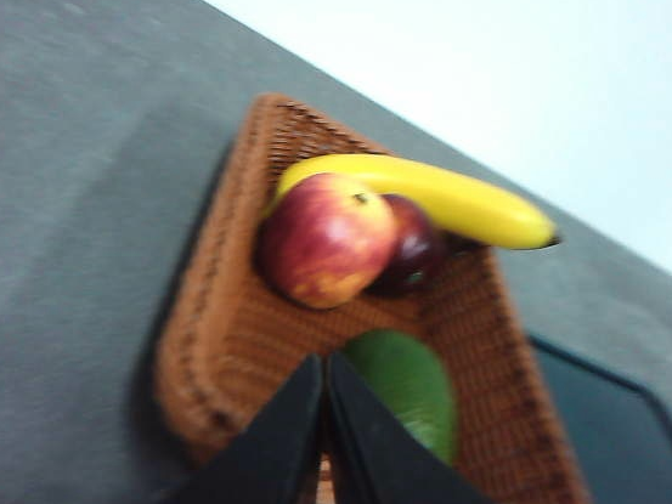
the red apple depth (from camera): 28.3 cm
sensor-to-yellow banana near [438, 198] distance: 37.7 cm
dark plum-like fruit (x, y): [416, 249]
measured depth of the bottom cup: not in frame
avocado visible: true
